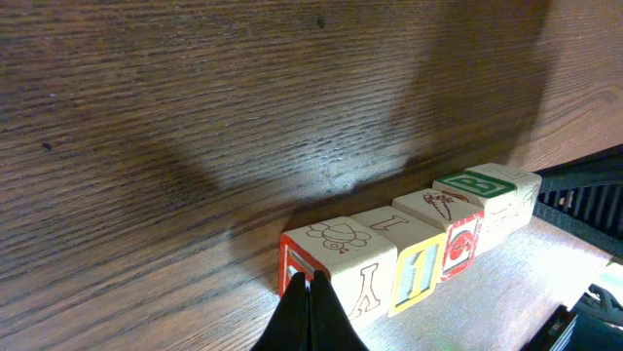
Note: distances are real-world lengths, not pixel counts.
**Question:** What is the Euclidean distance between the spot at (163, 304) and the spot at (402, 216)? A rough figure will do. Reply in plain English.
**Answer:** roughly 10 cm

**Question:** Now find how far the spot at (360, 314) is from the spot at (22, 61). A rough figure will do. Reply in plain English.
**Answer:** roughly 11 cm

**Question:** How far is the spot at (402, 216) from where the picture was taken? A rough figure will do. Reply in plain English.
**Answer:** The camera is 14 cm from the spot at (402, 216).

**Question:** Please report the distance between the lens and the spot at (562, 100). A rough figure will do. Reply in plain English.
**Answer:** The camera is 24 cm from the spot at (562, 100).

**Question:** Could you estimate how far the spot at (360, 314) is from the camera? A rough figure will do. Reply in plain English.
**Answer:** Looks like 11 cm.

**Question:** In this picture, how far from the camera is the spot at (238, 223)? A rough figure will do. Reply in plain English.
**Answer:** It's 11 cm away.

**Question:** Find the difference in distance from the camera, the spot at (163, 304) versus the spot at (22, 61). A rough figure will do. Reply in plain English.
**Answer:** That's about 3 cm.

